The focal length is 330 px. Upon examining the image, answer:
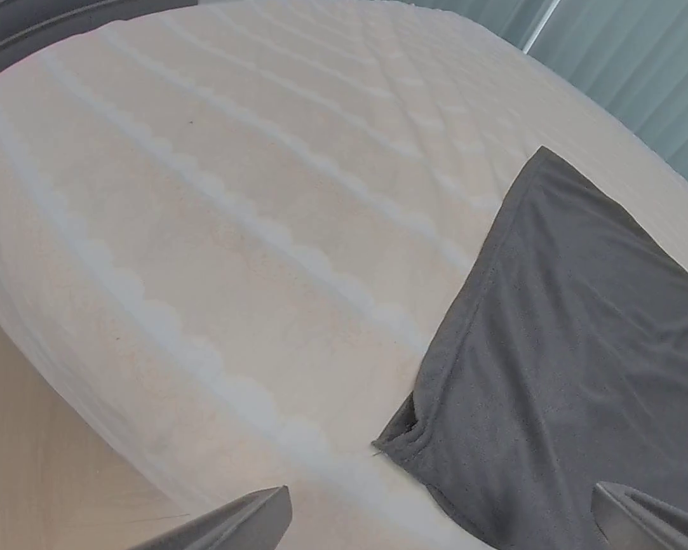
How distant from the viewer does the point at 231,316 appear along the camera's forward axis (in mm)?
160

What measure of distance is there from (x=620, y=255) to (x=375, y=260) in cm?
28.0

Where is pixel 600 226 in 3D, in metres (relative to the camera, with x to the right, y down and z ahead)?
(0.277, -0.066, 0.295)

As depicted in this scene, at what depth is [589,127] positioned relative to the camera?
0.608 metres

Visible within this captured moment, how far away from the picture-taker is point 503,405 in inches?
5.77

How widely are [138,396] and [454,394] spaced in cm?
15.1

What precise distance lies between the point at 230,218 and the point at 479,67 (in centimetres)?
63.6

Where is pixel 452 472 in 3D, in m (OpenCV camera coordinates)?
(0.044, 0.086, 0.122)

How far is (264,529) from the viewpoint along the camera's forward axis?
0.078m

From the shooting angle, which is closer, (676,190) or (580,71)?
(676,190)

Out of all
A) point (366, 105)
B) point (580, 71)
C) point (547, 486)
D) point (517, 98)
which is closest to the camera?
point (547, 486)

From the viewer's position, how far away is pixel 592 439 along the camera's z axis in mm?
136

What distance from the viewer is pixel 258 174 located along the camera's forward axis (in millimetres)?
226

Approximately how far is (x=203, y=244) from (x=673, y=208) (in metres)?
0.853

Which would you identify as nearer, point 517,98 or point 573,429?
point 573,429

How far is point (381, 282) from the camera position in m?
0.189

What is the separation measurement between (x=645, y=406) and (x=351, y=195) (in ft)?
0.867

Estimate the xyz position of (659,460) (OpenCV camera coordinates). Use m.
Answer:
(0.207, 0.122, 0.131)

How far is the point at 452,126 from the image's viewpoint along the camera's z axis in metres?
0.343

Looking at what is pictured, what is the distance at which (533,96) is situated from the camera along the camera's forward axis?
0.582 metres

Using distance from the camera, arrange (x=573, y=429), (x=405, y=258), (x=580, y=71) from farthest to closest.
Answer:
(x=580, y=71), (x=405, y=258), (x=573, y=429)

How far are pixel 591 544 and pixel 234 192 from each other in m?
0.288

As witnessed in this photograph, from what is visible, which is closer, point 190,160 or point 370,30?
point 190,160
